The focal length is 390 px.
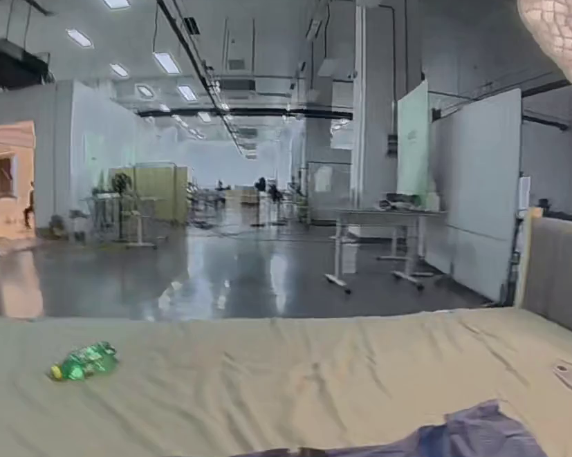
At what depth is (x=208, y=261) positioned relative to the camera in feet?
15.620

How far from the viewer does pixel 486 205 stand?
3.177 meters

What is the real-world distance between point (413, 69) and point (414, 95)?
2.144m

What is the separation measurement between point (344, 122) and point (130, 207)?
420.8 centimetres

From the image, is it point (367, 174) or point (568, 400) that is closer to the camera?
point (568, 400)

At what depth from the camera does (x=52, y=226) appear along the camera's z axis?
6.261m

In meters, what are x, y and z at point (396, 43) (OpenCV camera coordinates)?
(1.814, -3.140, 6.055)

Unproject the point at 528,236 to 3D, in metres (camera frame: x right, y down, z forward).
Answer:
(0.903, 0.005, 1.301)

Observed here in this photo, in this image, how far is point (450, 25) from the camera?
6655 mm

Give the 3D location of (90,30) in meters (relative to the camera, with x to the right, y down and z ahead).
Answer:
(-3.731, -3.939, 6.495)

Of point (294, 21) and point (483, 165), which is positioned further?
point (294, 21)

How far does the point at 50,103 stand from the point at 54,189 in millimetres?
1588

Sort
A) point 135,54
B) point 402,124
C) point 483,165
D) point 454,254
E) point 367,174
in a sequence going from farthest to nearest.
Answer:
point 135,54
point 367,174
point 402,124
point 454,254
point 483,165

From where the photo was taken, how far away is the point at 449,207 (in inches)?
155.60

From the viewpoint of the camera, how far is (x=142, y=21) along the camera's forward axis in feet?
21.649

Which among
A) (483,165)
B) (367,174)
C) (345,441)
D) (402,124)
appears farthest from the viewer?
(367,174)

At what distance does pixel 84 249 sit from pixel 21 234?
6.776 ft

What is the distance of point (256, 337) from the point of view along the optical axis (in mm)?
1043

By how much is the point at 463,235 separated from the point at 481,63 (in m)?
5.238

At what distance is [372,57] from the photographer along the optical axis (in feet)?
19.918

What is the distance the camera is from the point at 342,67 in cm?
723.8

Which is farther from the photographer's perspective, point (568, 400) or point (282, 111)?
point (282, 111)

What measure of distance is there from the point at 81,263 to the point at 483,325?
15.232ft
